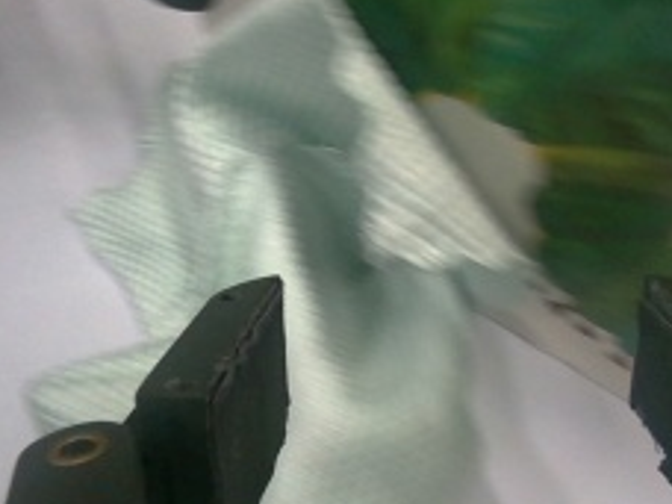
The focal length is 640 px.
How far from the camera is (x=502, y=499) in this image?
0.495 feet

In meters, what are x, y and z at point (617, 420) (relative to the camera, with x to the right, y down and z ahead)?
(0.073, 0.044, 0.158)

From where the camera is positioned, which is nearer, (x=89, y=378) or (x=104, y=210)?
(x=89, y=378)

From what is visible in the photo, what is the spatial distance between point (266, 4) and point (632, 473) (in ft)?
0.455

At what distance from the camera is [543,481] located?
5.98 inches

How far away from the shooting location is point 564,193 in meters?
0.123

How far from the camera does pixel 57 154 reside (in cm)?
22.3

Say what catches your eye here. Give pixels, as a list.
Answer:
- cloth (328, 228)

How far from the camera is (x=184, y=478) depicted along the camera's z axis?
0.068m

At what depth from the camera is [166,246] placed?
19.3cm

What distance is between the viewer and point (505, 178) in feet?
0.436

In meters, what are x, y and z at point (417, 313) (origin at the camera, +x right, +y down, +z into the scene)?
(0.020, 0.015, 0.155)

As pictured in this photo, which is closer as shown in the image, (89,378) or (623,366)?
(623,366)

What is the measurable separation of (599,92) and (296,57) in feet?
0.220

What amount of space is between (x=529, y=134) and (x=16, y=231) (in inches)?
6.36

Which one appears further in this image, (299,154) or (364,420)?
(299,154)

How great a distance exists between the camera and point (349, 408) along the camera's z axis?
0.126 meters

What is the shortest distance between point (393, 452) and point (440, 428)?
0.013 meters
